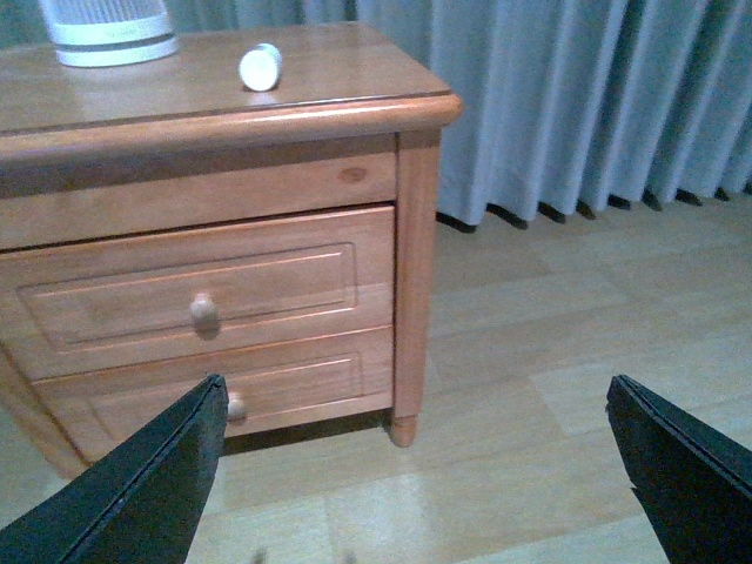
- fingertip-to-orange-brown wooden nightstand at pixel [417, 235] distance: 35.9 cm
